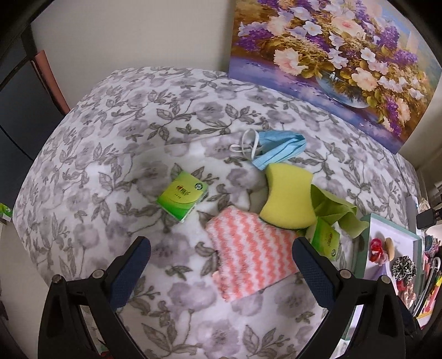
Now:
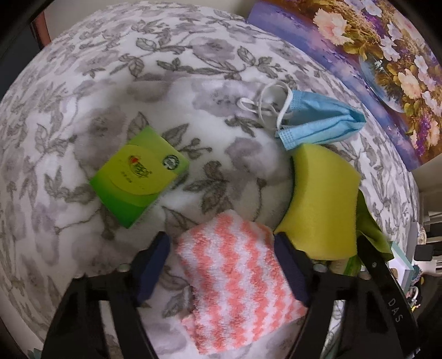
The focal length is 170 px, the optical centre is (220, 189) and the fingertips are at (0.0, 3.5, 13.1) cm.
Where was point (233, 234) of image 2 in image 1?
[233, 216]
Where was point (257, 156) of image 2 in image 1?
[245, 177]
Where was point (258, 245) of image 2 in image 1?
[248, 220]
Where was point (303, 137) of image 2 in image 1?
[267, 161]
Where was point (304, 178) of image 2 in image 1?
[271, 185]
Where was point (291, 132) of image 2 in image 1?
[259, 159]
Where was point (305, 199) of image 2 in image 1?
[272, 197]
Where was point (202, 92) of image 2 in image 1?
[208, 147]
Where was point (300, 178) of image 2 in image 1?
[270, 185]
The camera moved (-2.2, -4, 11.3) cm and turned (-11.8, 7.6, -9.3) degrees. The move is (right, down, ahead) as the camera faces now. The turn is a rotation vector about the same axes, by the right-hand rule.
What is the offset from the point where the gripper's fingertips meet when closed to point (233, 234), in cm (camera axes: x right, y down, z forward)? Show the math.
In image 1: (233, 216)
Lens distortion: small
With the camera's turn undone = (233, 216) rotated by (11.8, -7.6, 9.3) degrees = (209, 181)
Parallax in y = 181 - 234 = -53 px
Pixels from centre = 181 - 189 = -8 px
Depth = (focal length · move down - pixels from centre · move ahead) / parallax = (170 · (-4) - (-8) · 11.3) / (-53) = (-680 - (-90.4)) / (-53) = -589.6 / (-53) = 11.1 cm
Right of the camera = (x - centre x) · depth / focal length = (233 - 220) · 11.1 / 170 = 0.8 cm
Down from the camera = (y - centre y) · depth / focal length = (234 - 189) · 11.1 / 170 = 2.9 cm
From the fingertips = (right, down, depth) - fingertips = (0.8, 2.9, 11.1) - (0.0, 3.5, 13.1) = (0.8, -0.6, -2.0) cm
Would closing now pinch that exact spot? maybe
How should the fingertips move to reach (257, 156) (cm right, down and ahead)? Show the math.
In image 1: (245, 177)
Lens distortion: small
With the camera's turn undone = (245, 177) rotated by (11.8, -7.6, 9.3) degrees = (227, 144)
Parallax in x = 227 - 257 = -30 px
Pixels from centre = 227 - 220 = 7 px
Depth = (focal length · move right - pixels from centre · move ahead) / parallax = (170 · (-2.2) - 7 · 11.3) / (-30) = (-374 - 79.1) / (-30) = -453.1 / (-30) = 15.1 cm
Right of the camera ≈ 3.4 cm
Down from the camera ≈ -3.1 cm
From the fingertips = (right, down, depth) - fingertips = (3.4, -3.1, 15.1) - (0.0, 3.5, 13.1) = (3.4, -6.6, 2.0) cm
Would closing now pinch that exact spot? no
